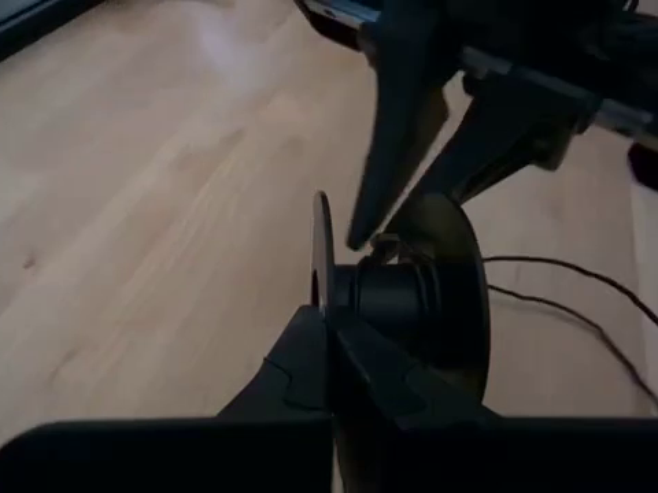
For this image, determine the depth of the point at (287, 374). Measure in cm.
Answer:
roughly 7.0 centimetres
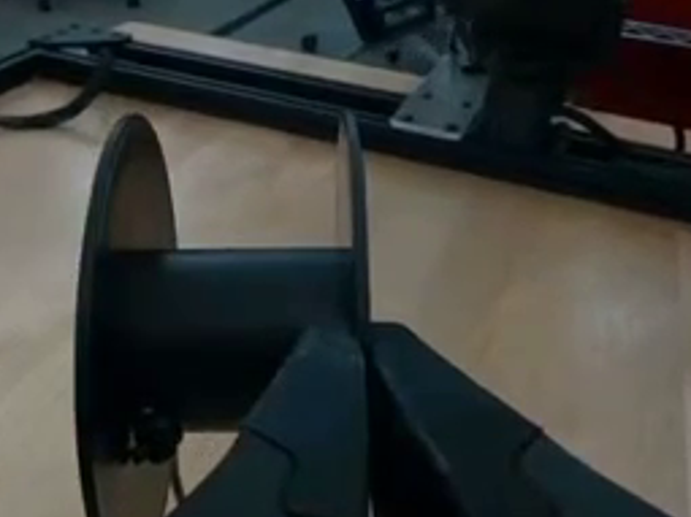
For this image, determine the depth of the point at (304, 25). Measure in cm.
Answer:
roughly 340.7 centimetres
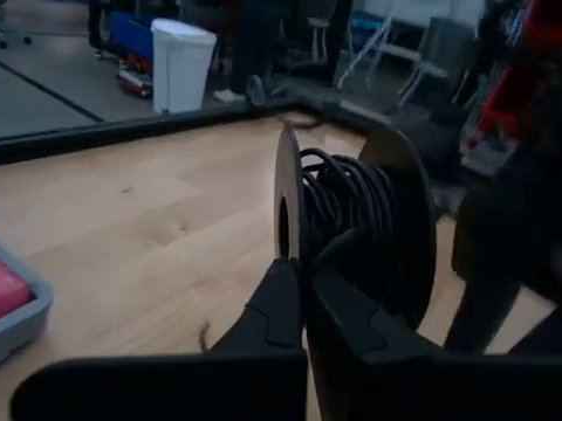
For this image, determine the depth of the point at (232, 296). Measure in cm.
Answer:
roughly 24.8 centimetres
